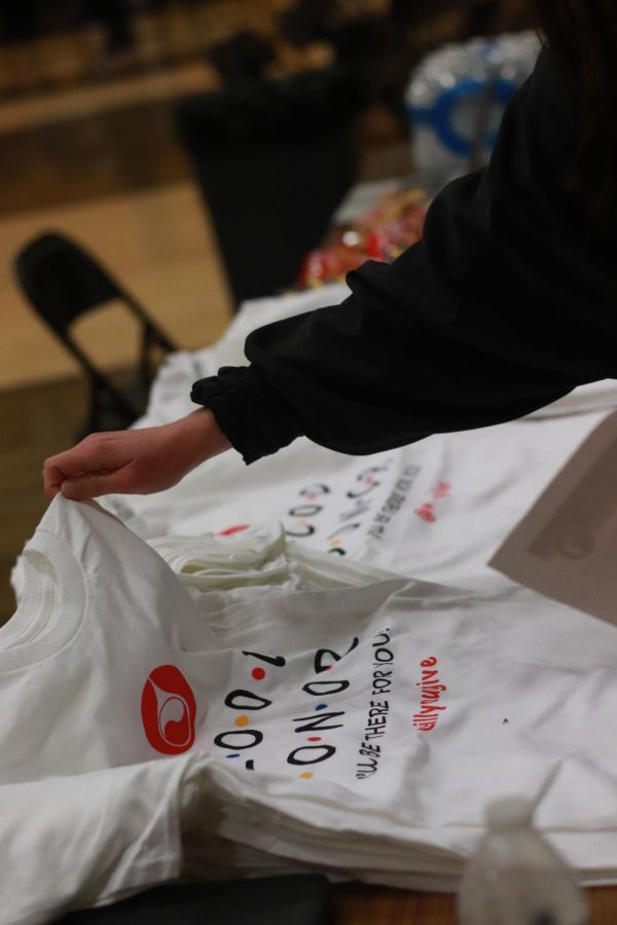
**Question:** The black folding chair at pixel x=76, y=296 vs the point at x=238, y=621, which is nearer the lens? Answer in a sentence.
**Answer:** Looking at the black folding chair at pixel x=76, y=296 and the point at x=238, y=621, the camera sits closer to the point at x=238, y=621.

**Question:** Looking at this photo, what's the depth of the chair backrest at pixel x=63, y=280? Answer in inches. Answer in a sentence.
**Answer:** The z-distance from the camera to the chair backrest at pixel x=63, y=280 is 177.2 in.

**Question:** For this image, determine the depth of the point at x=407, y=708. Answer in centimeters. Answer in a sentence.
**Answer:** Along the camera's viewing axis, the point at x=407, y=708 is 269.7 cm out.

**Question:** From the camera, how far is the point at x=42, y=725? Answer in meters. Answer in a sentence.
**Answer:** From the lens, the point at x=42, y=725 is about 2.601 m away.

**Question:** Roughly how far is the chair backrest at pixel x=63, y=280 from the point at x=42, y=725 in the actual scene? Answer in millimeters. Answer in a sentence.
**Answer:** distance from the chair backrest at pixel x=63, y=280 to the point at x=42, y=725 is roughly 2094 mm

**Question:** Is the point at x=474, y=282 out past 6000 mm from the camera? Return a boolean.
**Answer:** false

